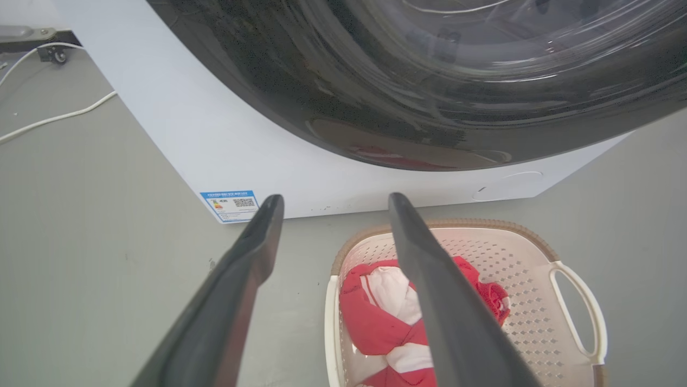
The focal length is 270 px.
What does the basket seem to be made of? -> The basket seems to be made of plastic.
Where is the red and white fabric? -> The red and white fabric is in the basket.
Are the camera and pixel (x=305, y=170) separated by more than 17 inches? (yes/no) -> No
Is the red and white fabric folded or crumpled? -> The red and white fabric is crumpled.
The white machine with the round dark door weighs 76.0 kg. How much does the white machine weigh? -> 76.0 kg
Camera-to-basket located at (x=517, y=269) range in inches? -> The camera is 15.7 inches from the basket located at (x=517, y=269).
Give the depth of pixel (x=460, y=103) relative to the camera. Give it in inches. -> About 9.3 inches.
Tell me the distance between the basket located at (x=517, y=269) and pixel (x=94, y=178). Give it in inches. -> Roughly 32.0 inches in a straight line.
